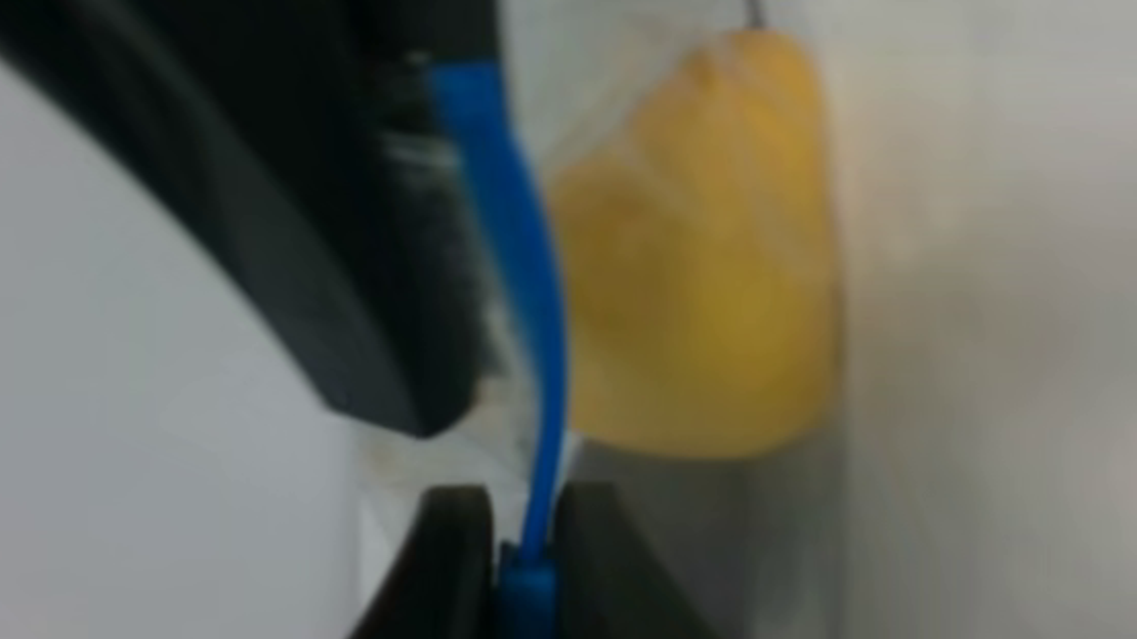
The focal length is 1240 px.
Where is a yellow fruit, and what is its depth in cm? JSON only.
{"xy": [693, 222], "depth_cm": 23.3}
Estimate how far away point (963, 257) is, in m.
0.240
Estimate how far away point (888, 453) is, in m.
0.259
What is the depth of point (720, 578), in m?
0.308
